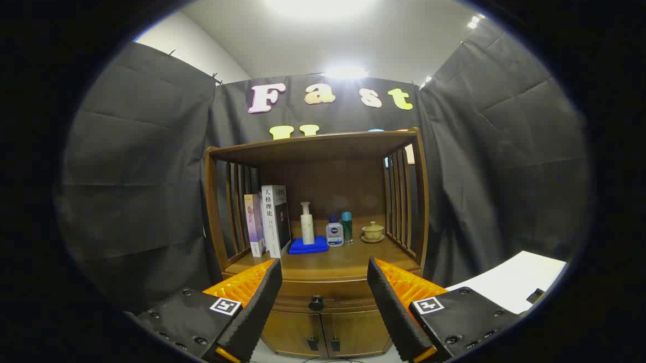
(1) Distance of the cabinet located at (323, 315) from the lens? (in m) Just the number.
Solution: 0.33
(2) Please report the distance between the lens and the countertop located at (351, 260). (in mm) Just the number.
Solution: 475
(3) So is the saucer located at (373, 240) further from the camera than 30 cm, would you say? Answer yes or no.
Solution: yes
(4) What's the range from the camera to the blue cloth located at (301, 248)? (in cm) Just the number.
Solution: 56
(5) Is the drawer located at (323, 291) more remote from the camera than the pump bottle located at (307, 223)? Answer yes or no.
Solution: no
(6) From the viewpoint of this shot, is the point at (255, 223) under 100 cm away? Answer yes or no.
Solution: yes
